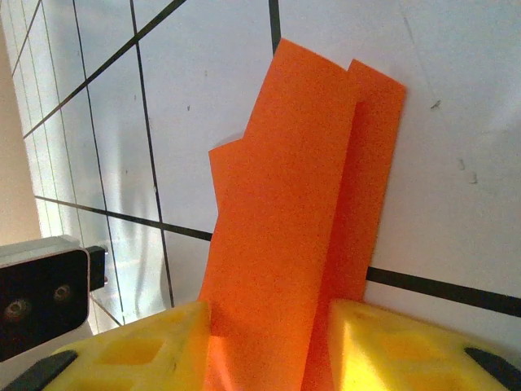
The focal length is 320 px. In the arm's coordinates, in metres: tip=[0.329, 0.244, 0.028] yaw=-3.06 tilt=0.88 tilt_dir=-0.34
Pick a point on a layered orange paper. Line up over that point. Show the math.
Layered orange paper: at (299, 185)
Spot straight below the gripper: (267, 317)
Error right in the image ≈ 0.010 m
Error up in the image ≈ 0.039 m
Image right, in the arm's axes = (cos(yaw), sin(yaw)) = (cos(-3.06), sin(-3.06)) = (-0.997, -0.082)
Image up, in the arm's axes = (-sin(yaw), cos(yaw)) = (0.082, -0.997)
Move = error right × image right + error up × image up = 0.010 × (-0.997, -0.082) + 0.039 × (0.082, -0.997) = (-0.007, -0.040) m
Goal = tip + move = (0.329, 0.244) + (-0.007, -0.040) = (0.322, 0.204) m
Length of the move = √((-0.007)² + (-0.040)²) = 0.041 m
Lined up to begin with (within 0.02 m)? 0.041 ≥ 0.02, so no
